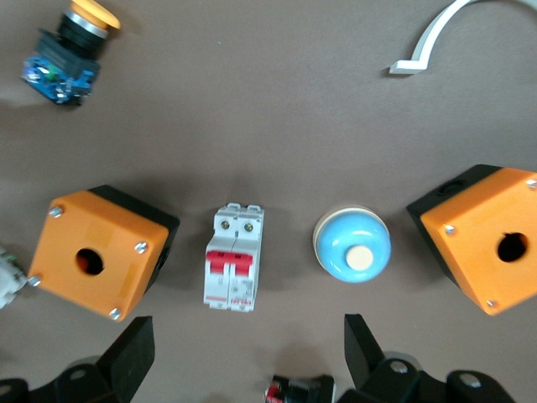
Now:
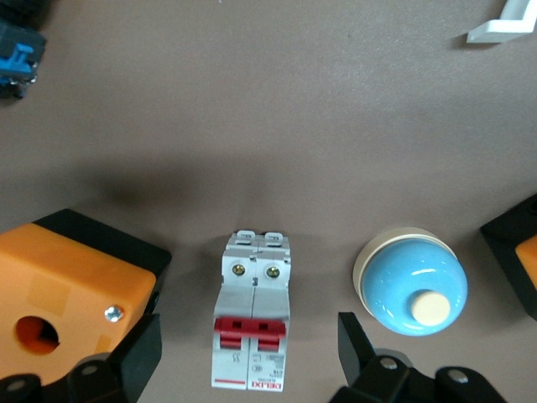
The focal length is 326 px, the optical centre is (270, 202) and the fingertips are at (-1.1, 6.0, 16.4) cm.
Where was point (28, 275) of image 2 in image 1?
[86, 220]
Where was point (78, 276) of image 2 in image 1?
[118, 223]
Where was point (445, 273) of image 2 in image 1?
[372, 234]
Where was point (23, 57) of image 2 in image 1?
[86, 78]
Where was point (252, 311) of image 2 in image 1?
[232, 248]
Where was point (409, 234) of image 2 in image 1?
[350, 208]
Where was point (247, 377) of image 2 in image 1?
[228, 295]
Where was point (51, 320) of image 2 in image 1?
[100, 251]
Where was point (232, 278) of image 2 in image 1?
[221, 231]
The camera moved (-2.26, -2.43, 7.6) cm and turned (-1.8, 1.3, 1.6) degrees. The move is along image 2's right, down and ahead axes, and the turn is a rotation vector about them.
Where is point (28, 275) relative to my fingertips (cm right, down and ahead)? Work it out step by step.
In image 1: (86, 220)
Lens distortion: small
Without the rotation = (86, 220) rotated by (1.8, -1.3, -1.6) degrees = (77, 215)
Disparity in y = 215 - 275 = -60 px
Pixels from centre = 215 - 202 = 13 px
Depth = (focal length × move down - pixels from centre × move ahead) / disparity = (326 × (-2.43) - 13 × 7.6) / (-60) = (-792.18 - 98.8) / (-60) = -890.98 / (-60) = 14.8 cm
Right of the camera ≈ -11.2 cm
Down from the camera ≈ 3.4 cm
From the fingertips = (right, down, depth) - fingertips = (-11.2, 3.4, 14.8) - (-1.1, 6.0, 16.4) = (-10.1, -2.6, -1.6) cm
Between the fingers? no
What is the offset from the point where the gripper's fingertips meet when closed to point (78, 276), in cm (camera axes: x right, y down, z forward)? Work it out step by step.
In image 1: (118, 223)
Lens distortion: small
Without the rotation = (118, 223) rotated by (1.8, -1.3, -1.6) degrees = (110, 217)
Disparity in y = 217 - 276 = -59 px
Pixels from centre = 217 - 202 = 15 px
Depth = (focal length × move down - pixels from centre × move ahead) / disparity = (326 × (-2.43) - 15 × 7.6) / (-59) = (-792.18 - 114) / (-59) = -906.18 / (-59) = 15.4 cm
Right of the camera = (x - centre x) × depth / focal length = (78 - 270) × 15.4 / 326 = -9.1 cm
Down from the camera = (y - centre y) × depth / focal length = (276 - 202) × 15.4 / 326 = 3.5 cm
From the fingertips = (right, down, depth) - fingertips = (-9.1, 3.5, 15.4) - (-1.1, 6.0, 16.4) = (-8.0, -2.5, -1.0) cm
Between the fingers? no
